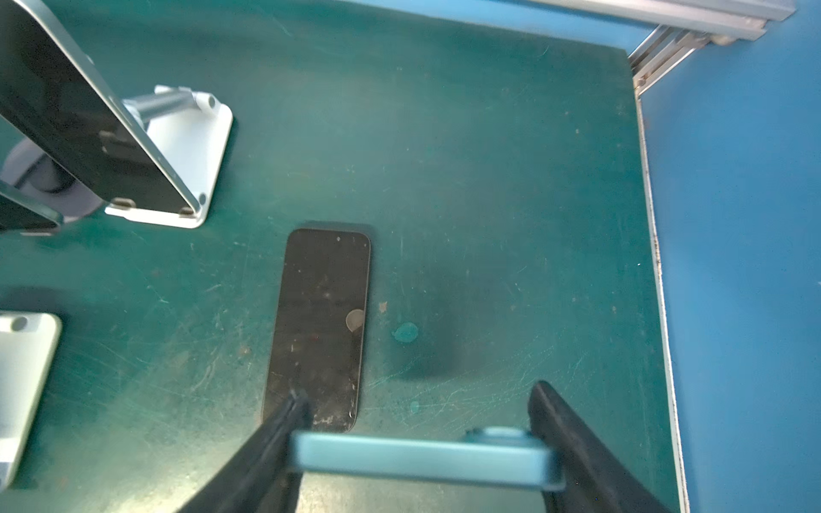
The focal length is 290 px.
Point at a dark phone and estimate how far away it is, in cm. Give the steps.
Position in the image: (320, 328)
Opposite edges: (275, 322), (363, 334)
Span in pixels = sqrt((363 - 275)**2 + (334 - 322)**2) = 89 px
Real span ~ 7.1 cm
Distance = focal length * real span / span in pixels = 290 * 7.1 / 89 = 23.1 cm
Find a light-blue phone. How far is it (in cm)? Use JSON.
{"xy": [422, 460], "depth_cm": 6.4}
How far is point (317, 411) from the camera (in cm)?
22.0
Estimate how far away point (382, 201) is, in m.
0.27
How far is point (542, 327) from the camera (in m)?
0.26
